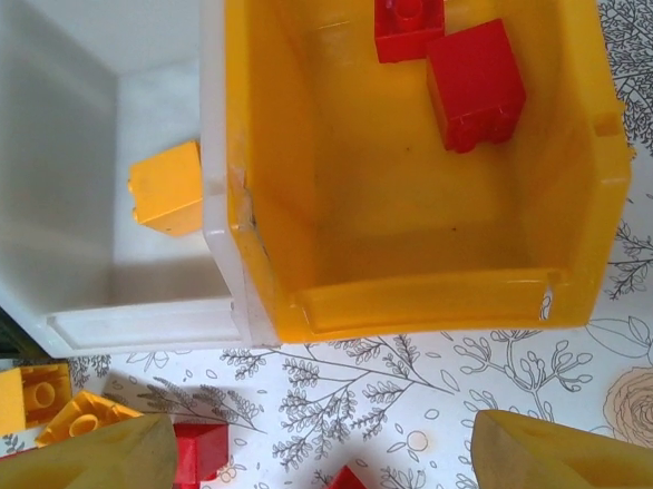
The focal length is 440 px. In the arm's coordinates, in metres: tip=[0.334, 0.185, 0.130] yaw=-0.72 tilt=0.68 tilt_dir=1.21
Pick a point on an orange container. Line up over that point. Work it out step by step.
Orange container: pixel (426, 295)
Where the gripper would land: (389, 388)
Offset right in the image: about 0.020 m
Offset up in the image: about 0.038 m
Image right, in the arm's axes = (cos(yaw), sin(yaw)) = (cos(-0.72), sin(-0.72)) = (0.752, -0.659)
Image up, in the arm's axes = (-sin(yaw), cos(yaw)) = (0.659, 0.752)
Move = offset right * image right + offset up * image up = 0.020 * (0.752, -0.659) + 0.038 * (0.659, 0.752) = (0.040, 0.015) m
Goal = tip + move = (0.334, 0.185) + (0.040, 0.015) = (0.374, 0.200) m
Distance to move = sqrt(0.040^2 + 0.015^2) = 0.043 m
Lined up before moving (within 0.02 m)? 0.043 >= 0.02, so no
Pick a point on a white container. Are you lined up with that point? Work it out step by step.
White container: pixel (147, 318)
Where the gripper would land: (389, 388)
Offset right in the image: about -0.099 m
Offset up in the image: about 0.033 m
Image right, in the arm's axes = (cos(yaw), sin(yaw)) = (cos(-0.72), sin(-0.72)) = (0.752, -0.659)
Image up, in the arm's axes = (-sin(yaw), cos(yaw)) = (0.659, 0.752)
Move = offset right * image right + offset up * image up = -0.099 * (0.752, -0.659) + 0.033 * (0.659, 0.752) = (-0.053, 0.090) m
Goal = tip + move = (0.334, 0.185) + (-0.053, 0.090) = (0.281, 0.275) m
Distance to move = sqrt((-0.053)^2 + 0.090^2) = 0.104 m
Lined up (within 0.02 m)? 0.104 >= 0.02, so no
